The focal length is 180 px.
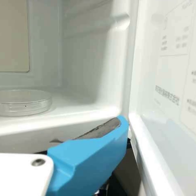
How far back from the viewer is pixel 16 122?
23.0 cm

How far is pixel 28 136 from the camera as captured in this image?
21.8cm

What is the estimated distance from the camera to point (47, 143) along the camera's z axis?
22.8cm

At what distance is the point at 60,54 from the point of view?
471 millimetres

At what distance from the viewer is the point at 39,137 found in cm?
22.3
